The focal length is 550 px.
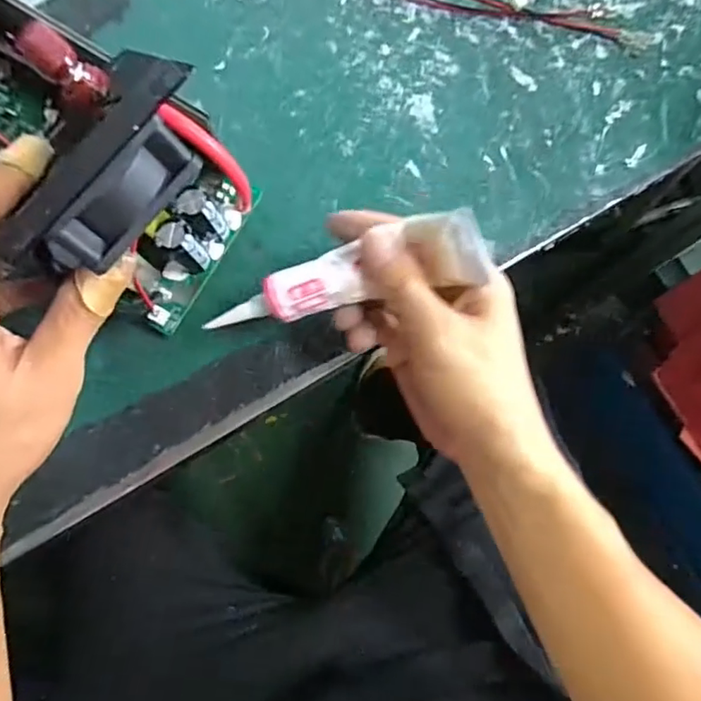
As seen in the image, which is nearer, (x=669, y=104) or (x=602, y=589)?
(x=602, y=589)

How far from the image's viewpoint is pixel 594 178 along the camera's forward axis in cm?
32.5

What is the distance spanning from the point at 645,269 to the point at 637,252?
0.135 feet

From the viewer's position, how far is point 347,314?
0.272 m

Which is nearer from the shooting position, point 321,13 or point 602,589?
point 602,589

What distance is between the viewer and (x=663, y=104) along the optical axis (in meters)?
0.332

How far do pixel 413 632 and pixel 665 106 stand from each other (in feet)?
1.389

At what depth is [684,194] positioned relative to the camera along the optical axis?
100.4 cm

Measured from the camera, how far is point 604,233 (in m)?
1.132

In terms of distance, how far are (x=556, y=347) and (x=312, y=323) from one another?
40.27 inches

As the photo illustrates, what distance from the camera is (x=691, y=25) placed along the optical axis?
1.118 ft

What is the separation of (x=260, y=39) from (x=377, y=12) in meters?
0.071

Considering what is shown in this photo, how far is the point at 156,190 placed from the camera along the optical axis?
21.8 cm

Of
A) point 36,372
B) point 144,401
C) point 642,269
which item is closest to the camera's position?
point 36,372

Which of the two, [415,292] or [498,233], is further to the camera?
[498,233]

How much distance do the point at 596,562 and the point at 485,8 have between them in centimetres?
32.2

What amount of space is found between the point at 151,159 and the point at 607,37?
11.24 inches

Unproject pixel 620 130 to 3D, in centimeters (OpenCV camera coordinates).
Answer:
(16.2, -12.9, 33.0)

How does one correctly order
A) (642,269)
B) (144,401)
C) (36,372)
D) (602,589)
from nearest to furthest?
(36,372) → (602,589) → (144,401) → (642,269)

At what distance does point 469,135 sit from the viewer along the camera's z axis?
12.93 inches

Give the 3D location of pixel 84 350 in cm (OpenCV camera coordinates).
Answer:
(-11.4, 0.1, 24.3)

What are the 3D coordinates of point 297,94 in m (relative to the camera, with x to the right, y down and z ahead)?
(-0.030, -0.148, 0.336)

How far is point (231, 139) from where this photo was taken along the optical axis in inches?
12.99
